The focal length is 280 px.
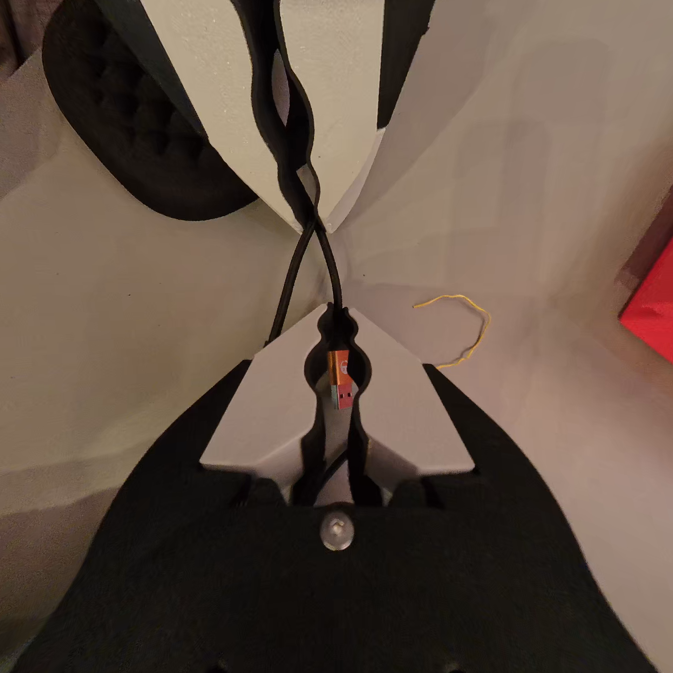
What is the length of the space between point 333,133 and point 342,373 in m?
0.101

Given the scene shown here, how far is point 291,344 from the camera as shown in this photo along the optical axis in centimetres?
10.3

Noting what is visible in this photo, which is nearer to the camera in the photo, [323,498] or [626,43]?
[323,498]

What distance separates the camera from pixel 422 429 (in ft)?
0.238

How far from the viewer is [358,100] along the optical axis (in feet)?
0.279

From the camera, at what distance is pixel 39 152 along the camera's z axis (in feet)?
0.490

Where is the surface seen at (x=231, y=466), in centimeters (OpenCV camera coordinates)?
(-2.4, 2.9, 6.4)

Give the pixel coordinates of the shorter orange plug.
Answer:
(340,371)

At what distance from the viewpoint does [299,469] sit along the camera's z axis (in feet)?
0.234

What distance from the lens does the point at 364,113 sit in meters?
0.088

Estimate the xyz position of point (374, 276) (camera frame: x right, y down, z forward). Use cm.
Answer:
(2.2, -3.4, 16.1)

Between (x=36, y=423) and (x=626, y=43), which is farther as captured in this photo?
(x=626, y=43)

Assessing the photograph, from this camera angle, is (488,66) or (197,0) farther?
(488,66)

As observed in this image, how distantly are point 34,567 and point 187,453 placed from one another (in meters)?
0.164

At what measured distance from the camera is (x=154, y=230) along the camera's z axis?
0.153m

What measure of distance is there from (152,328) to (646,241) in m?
0.294

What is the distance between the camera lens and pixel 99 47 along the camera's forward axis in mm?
136

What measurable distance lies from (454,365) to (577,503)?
10.8 cm
